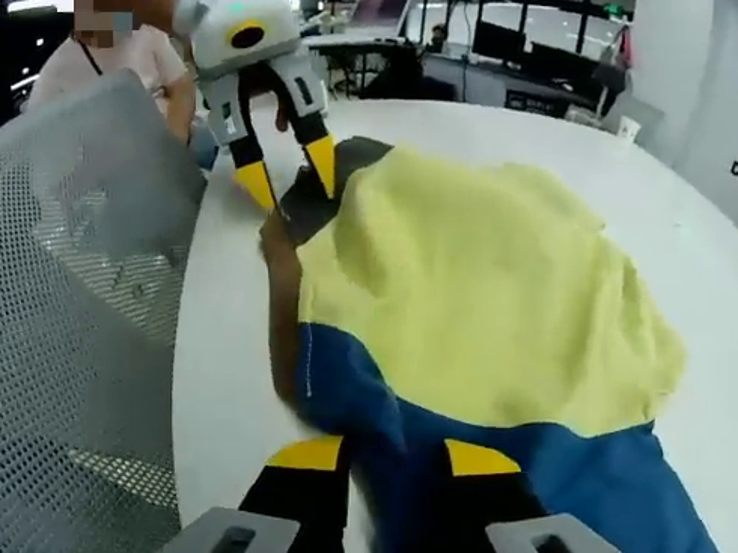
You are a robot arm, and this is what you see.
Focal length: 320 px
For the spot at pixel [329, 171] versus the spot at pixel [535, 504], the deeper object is the spot at pixel [329, 171].
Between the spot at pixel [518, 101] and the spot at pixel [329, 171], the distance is 2.179 m.
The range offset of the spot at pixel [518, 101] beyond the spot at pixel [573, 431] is 1.668 m.
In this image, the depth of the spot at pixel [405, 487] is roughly 0.093 m.
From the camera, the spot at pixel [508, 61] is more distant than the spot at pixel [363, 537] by 2.088 m.
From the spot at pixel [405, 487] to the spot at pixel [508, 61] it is 3.144 m.
